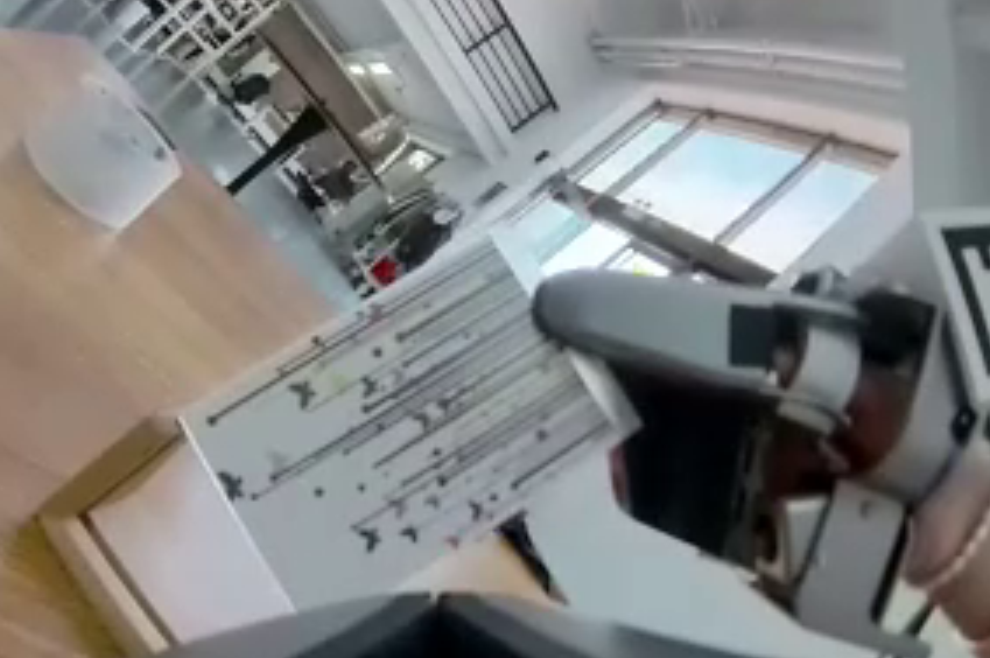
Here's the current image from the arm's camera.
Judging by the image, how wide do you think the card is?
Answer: ~12.2 cm
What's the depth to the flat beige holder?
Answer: ~16.0 cm
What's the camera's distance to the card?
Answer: ~17.8 cm
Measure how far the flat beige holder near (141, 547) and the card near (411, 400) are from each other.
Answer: ~10.6 cm
